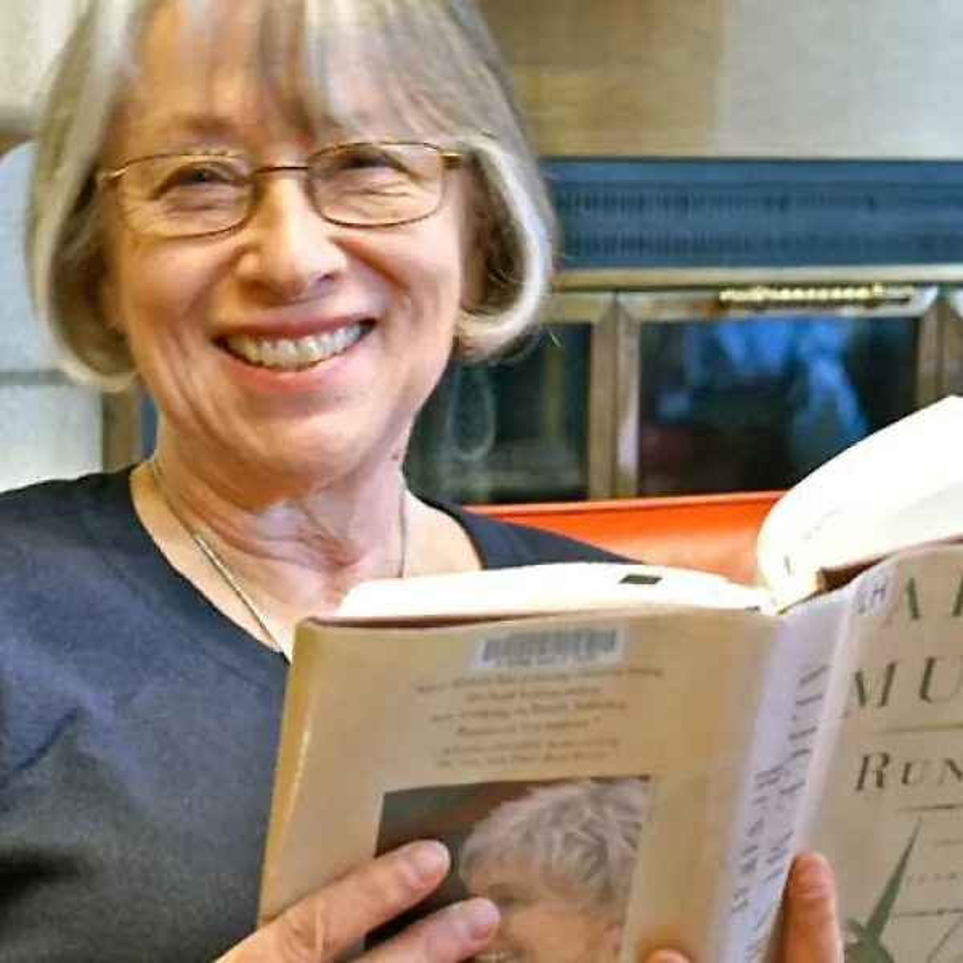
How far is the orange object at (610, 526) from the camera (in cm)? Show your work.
Endpoints: (471, 509), (781, 495)
Actual size ≈ 13.0 cm
Size in the image = sqrt((781 - 471)^2 + (509 - 495)^2) = 310 px
Focal length ≈ 2960 px
Depth = focal length * actual size / size in the image = 2960 * 13.0 / 310 = 124.1 cm
